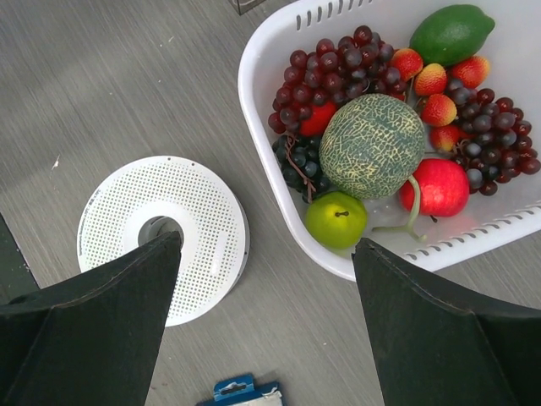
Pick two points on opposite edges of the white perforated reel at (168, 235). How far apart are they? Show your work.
Real span: about 20.0 cm
Opposite edges: (96, 189), (237, 280)
Apparent span = sqrt((237 - 96)^2 + (280 - 189)^2) = 168 px
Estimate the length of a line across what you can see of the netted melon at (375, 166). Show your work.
Real span: about 10.3 cm
Opposite edges: (320, 166), (416, 167)
Apparent span = sqrt((416 - 320)^2 + (167 - 166)^2) = 96 px
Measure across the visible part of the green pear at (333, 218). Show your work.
Real span: about 7.1 cm
Opposite edges: (308, 206), (362, 233)
Apparent span = sqrt((362 - 308)^2 + (233 - 206)^2) = 60 px
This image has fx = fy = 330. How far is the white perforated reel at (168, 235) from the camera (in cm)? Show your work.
Depth = focal length * real span / apparent span = 330 * 20.0 / 168 = 39.3 cm
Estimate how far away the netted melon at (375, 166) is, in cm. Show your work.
Depth = focal length * real span / apparent span = 330 * 10.3 / 96 = 35.4 cm
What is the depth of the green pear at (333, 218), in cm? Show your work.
Depth = focal length * real span / apparent span = 330 * 7.1 / 60 = 39.0 cm
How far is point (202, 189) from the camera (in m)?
0.391
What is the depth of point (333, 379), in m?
0.427
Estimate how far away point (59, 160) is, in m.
0.467
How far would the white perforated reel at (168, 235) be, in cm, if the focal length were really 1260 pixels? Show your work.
Depth = focal length * real span / apparent span = 1260 * 20.0 / 168 = 150.0 cm
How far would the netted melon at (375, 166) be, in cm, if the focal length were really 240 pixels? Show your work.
Depth = focal length * real span / apparent span = 240 * 10.3 / 96 = 25.8 cm
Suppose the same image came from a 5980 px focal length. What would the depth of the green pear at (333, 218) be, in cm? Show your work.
Depth = focal length * real span / apparent span = 5980 * 7.1 / 60 = 707.6 cm
